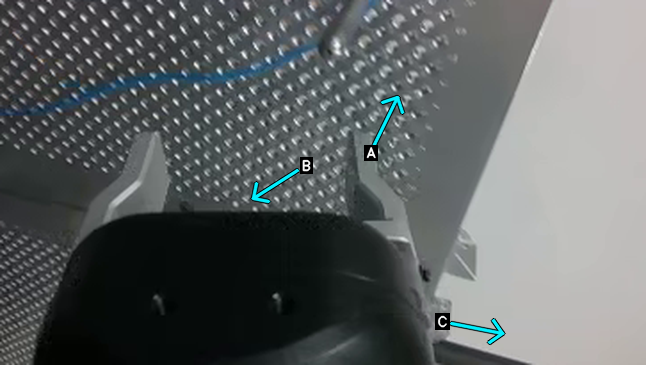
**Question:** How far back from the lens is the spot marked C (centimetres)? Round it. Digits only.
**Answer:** 59

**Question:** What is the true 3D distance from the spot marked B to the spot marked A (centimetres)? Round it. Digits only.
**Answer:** 18

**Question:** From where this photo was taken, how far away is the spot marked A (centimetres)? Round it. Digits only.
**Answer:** 41

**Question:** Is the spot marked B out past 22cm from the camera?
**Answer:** yes

